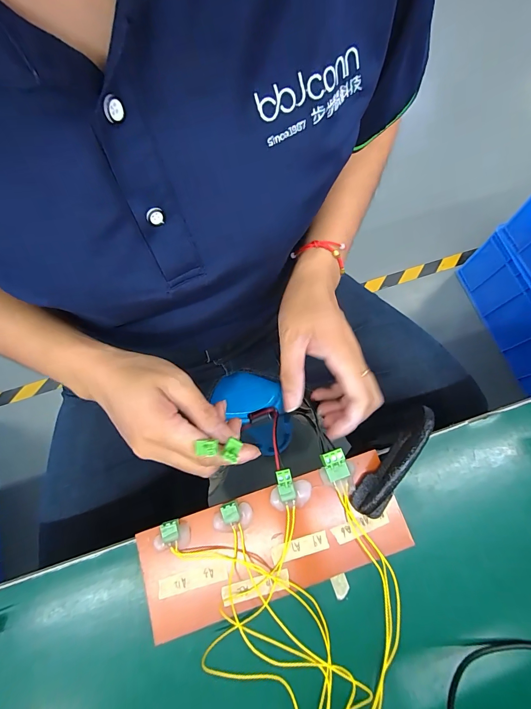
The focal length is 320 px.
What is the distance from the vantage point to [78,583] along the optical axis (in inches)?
9.71

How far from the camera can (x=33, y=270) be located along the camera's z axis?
209 millimetres

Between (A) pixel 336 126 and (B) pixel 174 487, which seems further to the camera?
(B) pixel 174 487

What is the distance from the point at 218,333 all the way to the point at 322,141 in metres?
0.220

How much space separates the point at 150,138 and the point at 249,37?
2.76 inches

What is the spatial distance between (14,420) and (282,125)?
1.237 m

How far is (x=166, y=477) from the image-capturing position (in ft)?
1.477

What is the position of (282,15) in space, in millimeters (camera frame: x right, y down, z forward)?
(9, -170, 162)

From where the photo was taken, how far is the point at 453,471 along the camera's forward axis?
0.268 metres

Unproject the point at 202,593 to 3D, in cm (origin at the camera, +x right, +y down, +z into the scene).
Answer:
(-4.5, 17.3, 23.5)

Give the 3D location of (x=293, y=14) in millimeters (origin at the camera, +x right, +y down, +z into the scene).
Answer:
(14, -172, 164)

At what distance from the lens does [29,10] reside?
0.434 ft

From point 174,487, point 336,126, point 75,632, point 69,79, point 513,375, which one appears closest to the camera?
point 69,79

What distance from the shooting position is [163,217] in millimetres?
205

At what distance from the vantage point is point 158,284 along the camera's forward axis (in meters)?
0.234

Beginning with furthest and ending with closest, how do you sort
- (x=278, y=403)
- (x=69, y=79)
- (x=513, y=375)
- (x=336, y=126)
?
(x=513, y=375) → (x=278, y=403) → (x=336, y=126) → (x=69, y=79)

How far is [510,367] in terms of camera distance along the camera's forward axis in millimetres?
1020

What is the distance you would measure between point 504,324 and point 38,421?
1.546m

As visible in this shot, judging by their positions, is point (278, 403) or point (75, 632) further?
point (278, 403)

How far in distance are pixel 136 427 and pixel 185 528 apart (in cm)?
8.6

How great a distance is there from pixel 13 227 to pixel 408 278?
46.95 inches

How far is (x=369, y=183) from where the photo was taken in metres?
0.341

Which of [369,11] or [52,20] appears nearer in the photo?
[52,20]
